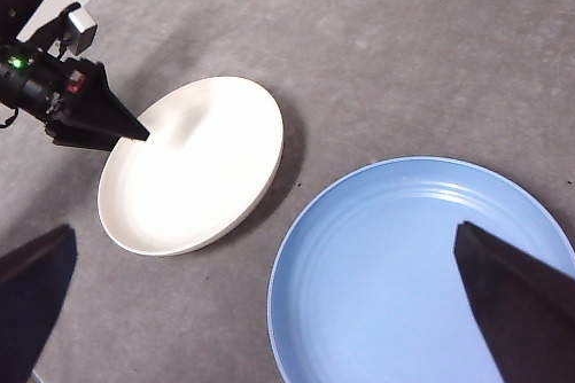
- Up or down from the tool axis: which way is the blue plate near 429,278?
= down
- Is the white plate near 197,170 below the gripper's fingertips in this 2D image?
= no
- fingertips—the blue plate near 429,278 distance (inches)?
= 10.5
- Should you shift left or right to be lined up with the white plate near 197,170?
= left
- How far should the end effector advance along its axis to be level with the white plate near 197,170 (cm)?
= 34.5
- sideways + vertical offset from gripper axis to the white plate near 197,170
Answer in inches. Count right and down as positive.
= [-2.6, 6.3]
